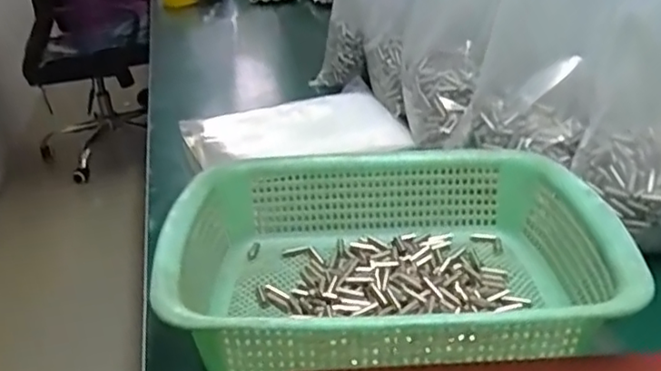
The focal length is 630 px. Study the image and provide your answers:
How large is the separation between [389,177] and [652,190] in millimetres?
200

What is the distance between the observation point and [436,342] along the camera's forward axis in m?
0.362

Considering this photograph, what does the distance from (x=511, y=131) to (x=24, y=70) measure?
6.157 feet

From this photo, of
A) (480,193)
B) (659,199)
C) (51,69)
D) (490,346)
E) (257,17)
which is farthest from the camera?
(51,69)

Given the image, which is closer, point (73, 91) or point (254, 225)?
point (254, 225)

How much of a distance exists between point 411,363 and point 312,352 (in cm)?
5.8

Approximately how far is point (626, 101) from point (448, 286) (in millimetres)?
207

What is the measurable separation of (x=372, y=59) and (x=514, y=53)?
250 millimetres

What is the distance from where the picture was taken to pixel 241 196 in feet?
1.734

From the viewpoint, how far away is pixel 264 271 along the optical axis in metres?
0.504

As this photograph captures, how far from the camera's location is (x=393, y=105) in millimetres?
798

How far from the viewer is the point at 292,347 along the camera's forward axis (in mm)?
365

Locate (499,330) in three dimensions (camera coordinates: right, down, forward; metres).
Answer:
(0.096, 0.083, 0.361)

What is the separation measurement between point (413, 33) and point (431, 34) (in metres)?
0.021

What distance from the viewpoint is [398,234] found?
1.794 ft

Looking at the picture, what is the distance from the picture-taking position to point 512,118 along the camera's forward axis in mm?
584

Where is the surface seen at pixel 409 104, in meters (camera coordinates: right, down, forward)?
(0.090, -0.093, 0.728)

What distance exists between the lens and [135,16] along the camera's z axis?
2.160m

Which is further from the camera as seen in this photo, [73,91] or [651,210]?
[73,91]

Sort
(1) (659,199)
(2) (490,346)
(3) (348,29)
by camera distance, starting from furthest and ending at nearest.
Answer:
(3) (348,29) > (1) (659,199) > (2) (490,346)

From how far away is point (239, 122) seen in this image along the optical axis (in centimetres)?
73.7

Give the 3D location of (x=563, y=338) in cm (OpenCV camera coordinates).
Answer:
(13.4, 8.9, 36.7)
